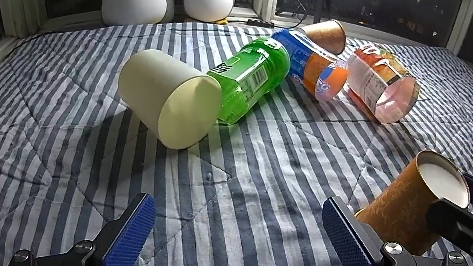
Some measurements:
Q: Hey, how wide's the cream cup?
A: approx. 6.7 cm
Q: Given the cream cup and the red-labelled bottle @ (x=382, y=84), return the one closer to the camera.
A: the cream cup
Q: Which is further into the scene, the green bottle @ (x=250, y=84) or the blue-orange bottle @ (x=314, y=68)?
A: the blue-orange bottle
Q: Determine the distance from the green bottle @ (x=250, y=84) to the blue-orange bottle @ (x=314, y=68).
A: approx. 10.2 cm
